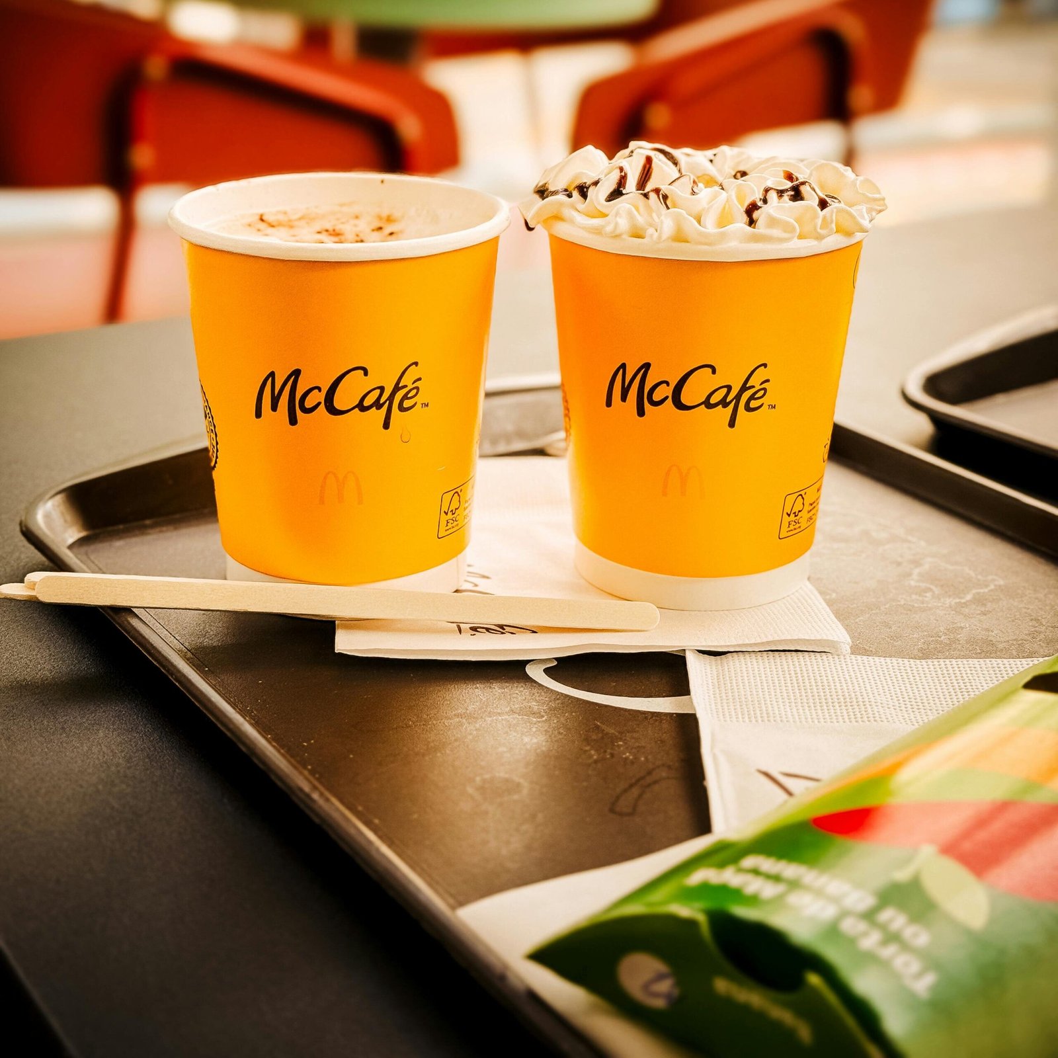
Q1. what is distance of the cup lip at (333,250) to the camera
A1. About 39.8 centimeters from the camera.

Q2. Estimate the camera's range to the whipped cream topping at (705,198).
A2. I'd say 40.9 centimeters.

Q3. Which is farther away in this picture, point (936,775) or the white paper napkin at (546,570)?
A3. The white paper napkin at (546,570) is further.

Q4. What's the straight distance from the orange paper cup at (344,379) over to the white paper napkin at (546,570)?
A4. Approximately 8.4 centimeters.

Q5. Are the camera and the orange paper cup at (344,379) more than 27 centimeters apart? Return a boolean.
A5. True

